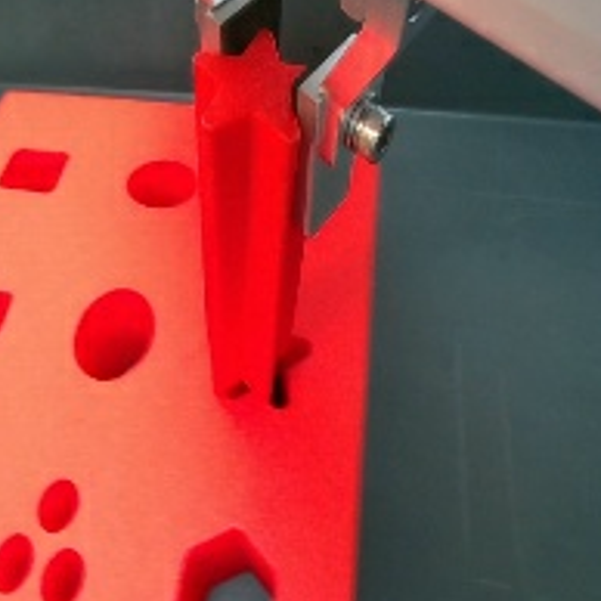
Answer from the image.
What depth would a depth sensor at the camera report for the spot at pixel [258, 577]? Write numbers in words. twenty centimetres
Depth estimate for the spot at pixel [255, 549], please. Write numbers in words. seventeen centimetres
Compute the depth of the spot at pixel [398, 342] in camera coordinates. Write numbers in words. twenty-six centimetres
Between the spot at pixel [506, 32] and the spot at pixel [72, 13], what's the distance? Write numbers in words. thirty-four centimetres
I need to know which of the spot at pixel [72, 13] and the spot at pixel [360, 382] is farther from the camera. the spot at pixel [72, 13]
